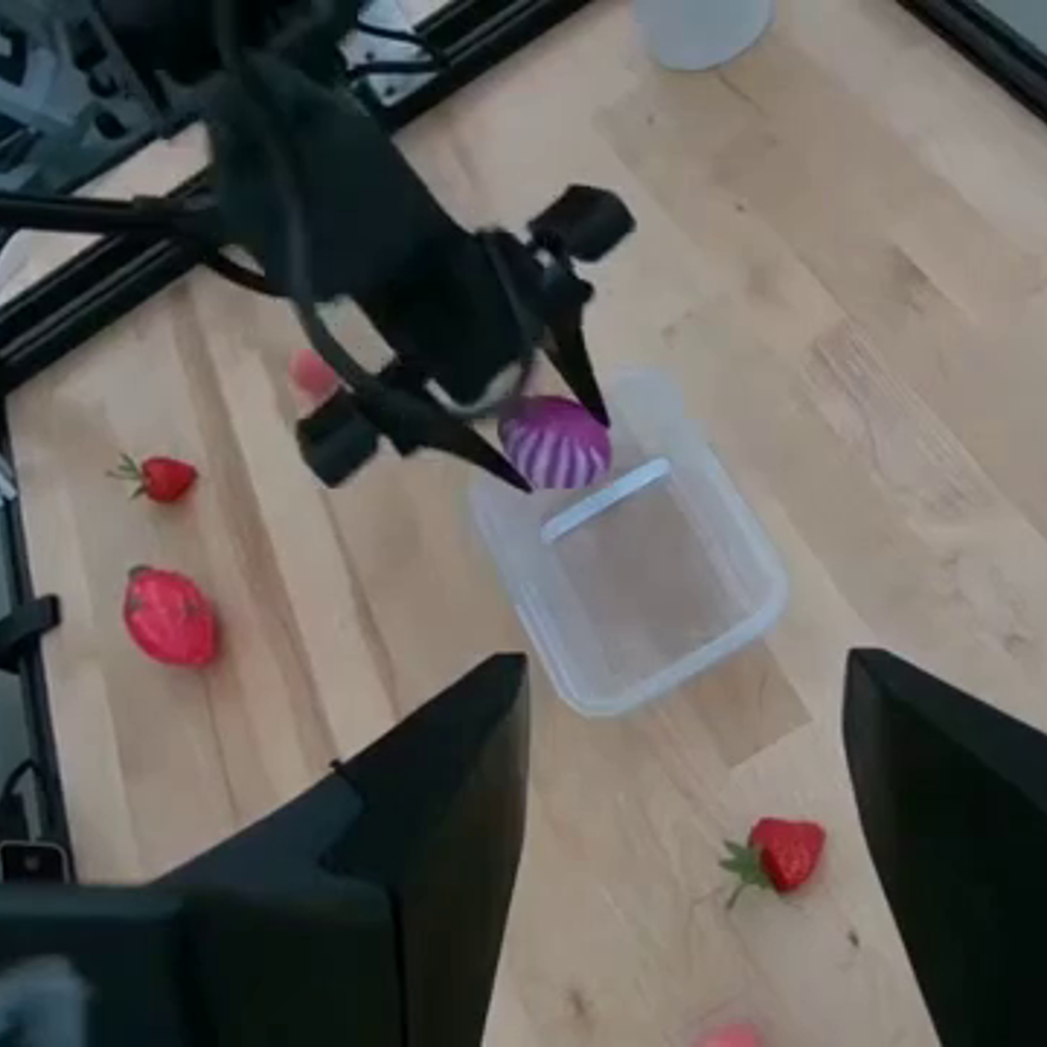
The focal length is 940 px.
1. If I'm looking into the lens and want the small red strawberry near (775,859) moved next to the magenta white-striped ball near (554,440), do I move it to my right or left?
right
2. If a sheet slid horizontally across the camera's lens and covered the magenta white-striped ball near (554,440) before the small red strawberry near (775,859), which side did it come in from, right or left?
left
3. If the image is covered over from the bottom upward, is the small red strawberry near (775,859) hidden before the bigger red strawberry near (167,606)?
yes
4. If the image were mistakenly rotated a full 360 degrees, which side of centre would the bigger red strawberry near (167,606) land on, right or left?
left
